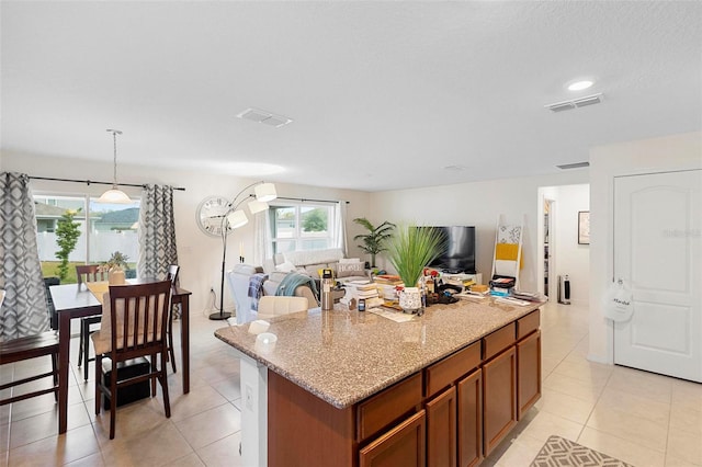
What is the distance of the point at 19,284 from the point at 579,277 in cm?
864

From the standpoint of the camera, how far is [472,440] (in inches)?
71.9

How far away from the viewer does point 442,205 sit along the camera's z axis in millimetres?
7125

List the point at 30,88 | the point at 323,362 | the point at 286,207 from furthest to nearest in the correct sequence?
1. the point at 286,207
2. the point at 30,88
3. the point at 323,362

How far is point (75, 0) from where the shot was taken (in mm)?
1415

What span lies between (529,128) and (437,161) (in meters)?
1.58

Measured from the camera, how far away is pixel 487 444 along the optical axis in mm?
1946

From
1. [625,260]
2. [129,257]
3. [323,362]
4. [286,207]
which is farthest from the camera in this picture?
[286,207]

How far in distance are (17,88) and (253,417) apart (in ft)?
8.53

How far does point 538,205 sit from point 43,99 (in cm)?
641

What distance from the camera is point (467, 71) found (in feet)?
6.67

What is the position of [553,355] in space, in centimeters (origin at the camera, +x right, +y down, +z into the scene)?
(229, 139, 383)

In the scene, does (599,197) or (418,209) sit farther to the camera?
(418,209)

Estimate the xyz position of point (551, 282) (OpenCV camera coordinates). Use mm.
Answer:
(3776, 921, 6383)

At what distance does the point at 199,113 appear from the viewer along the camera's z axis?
2730mm

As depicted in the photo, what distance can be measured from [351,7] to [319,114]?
1349 mm

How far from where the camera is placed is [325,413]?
1.31m

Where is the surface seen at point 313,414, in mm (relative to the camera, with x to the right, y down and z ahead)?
(-152, 728, 1357)

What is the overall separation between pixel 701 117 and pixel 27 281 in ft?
23.3

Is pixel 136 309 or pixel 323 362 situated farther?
pixel 136 309

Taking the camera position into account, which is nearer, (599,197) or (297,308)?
(297,308)

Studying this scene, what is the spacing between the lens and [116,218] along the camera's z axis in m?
5.02

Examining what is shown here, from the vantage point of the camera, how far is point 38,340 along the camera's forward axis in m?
2.58
